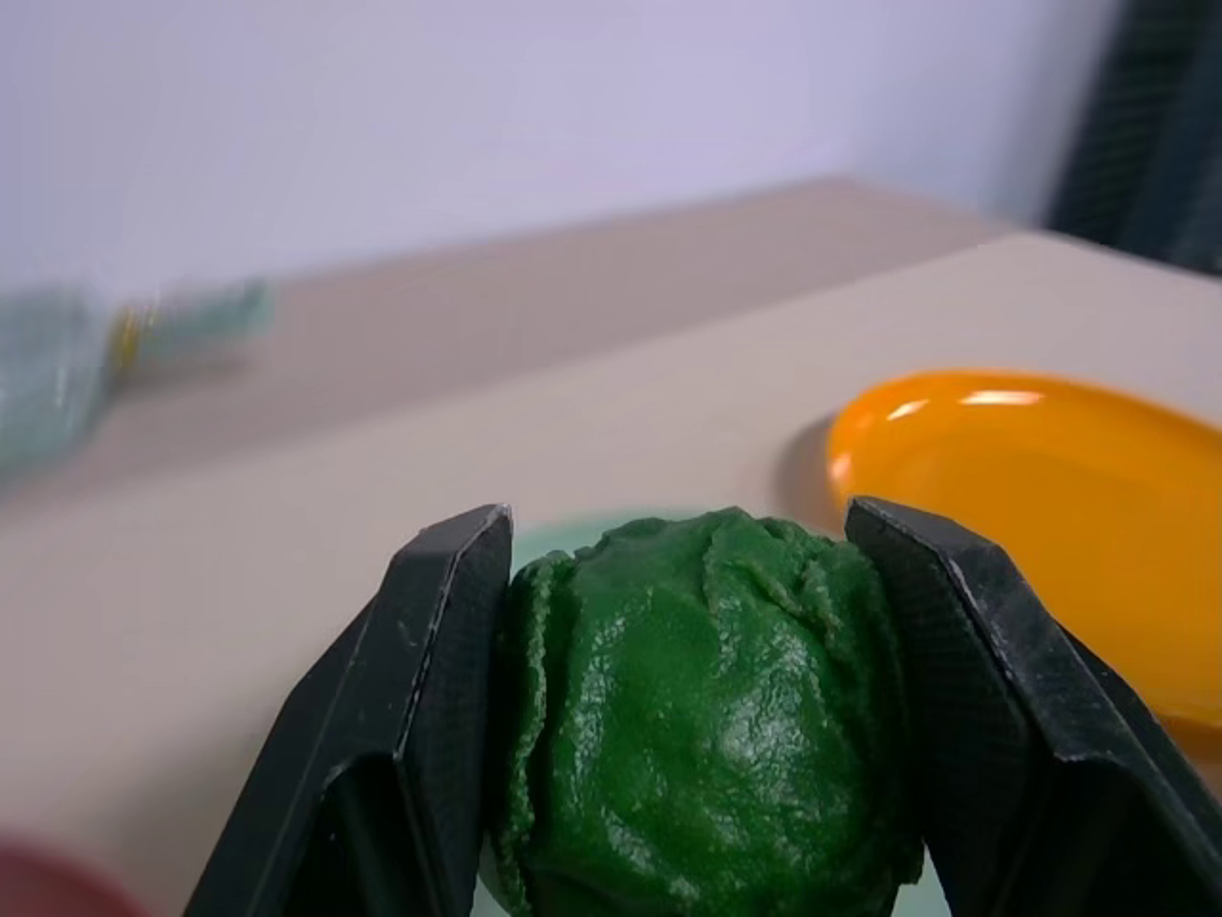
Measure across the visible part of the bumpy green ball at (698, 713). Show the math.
True size ≈ 4.2 cm
Edges: (491, 713), (905, 713)
Apparent size = 905 − 491 = 414 px
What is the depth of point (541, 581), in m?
0.084
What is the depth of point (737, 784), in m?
0.067
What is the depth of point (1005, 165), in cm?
91.5
